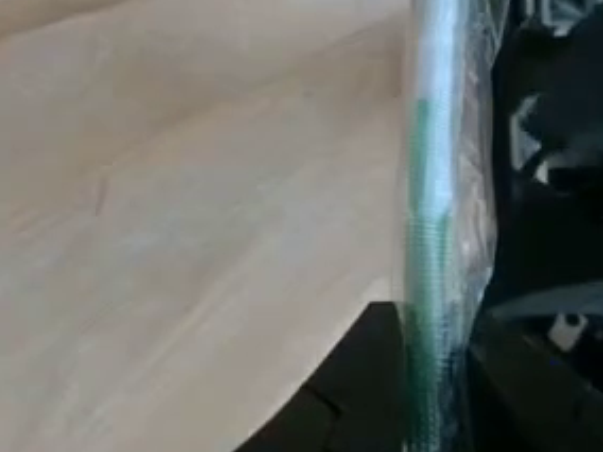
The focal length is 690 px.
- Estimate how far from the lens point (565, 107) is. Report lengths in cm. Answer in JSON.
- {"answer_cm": 13.7}
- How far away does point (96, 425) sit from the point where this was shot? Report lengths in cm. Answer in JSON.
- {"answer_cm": 23.8}
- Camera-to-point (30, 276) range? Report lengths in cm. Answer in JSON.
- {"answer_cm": 21.1}
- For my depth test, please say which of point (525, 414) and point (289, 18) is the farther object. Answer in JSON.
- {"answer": "point (289, 18)"}
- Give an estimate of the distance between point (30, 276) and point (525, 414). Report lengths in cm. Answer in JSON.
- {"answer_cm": 17.6}
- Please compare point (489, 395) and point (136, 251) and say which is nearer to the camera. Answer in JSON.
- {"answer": "point (489, 395)"}
